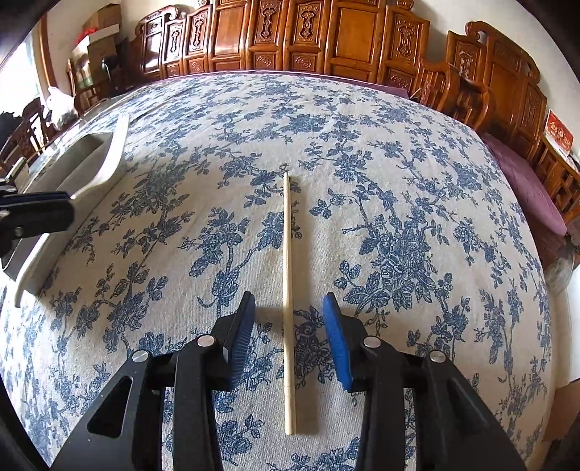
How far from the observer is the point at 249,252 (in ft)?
0.490

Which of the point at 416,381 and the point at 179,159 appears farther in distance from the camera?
the point at 179,159

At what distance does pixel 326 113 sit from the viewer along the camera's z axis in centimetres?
28.6

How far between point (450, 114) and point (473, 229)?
0.495 meters

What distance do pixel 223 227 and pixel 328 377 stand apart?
124 millimetres

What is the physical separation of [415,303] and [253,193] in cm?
15.1

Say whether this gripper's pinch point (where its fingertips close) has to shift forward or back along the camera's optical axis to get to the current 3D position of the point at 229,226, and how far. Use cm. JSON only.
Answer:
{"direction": "forward", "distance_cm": 3.3}

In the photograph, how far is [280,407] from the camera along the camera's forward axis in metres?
0.095

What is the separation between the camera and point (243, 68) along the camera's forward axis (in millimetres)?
953

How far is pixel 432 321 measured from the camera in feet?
0.393

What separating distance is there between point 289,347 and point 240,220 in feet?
0.321

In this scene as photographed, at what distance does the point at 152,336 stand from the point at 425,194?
25.8cm

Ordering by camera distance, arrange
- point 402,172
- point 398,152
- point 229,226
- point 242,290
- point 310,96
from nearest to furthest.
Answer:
point 242,290, point 229,226, point 402,172, point 398,152, point 310,96

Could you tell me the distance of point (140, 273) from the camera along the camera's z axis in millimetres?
137

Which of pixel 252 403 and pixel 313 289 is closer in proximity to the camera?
pixel 252 403

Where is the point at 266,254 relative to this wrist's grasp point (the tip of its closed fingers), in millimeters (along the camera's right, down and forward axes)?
(-16, -30, 19)

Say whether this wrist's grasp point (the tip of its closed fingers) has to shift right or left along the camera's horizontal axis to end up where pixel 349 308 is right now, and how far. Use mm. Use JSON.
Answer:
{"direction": "right", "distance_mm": 35}

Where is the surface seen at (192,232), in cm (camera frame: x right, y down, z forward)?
(-7.3, -0.9, 15.9)

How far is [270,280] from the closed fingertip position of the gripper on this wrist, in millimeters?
21

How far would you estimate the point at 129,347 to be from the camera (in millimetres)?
107

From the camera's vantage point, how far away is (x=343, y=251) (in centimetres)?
15.1

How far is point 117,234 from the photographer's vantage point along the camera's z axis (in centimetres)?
15.8

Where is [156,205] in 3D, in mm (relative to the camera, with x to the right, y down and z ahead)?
(-121, -35, 176)

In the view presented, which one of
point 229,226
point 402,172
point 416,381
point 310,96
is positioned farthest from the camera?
point 310,96

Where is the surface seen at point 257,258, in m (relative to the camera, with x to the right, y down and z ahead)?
(-0.020, 0.009, 0.147)

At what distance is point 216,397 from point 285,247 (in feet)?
0.342

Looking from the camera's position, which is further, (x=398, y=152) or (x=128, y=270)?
(x=398, y=152)
